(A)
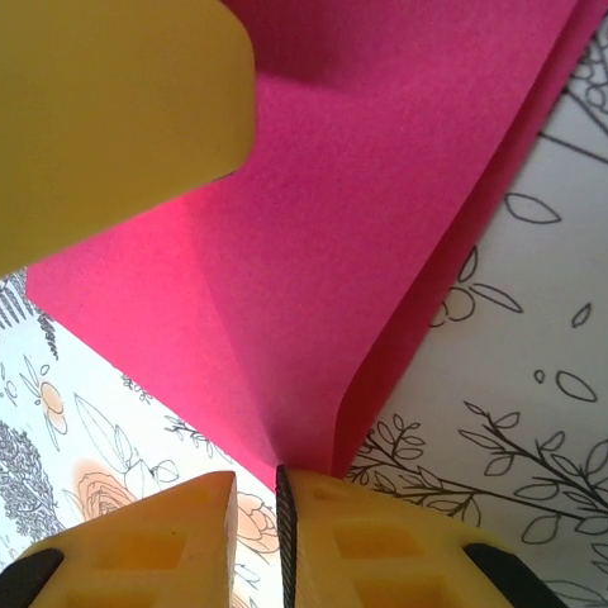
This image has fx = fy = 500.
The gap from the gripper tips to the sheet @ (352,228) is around five centimetres.
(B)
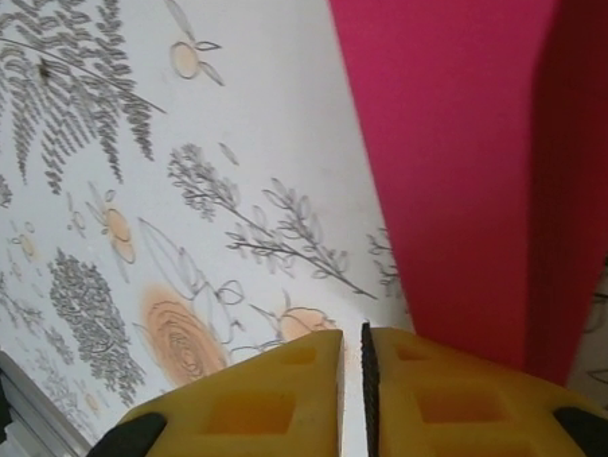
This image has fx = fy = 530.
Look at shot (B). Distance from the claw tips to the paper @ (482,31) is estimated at six centimetres.
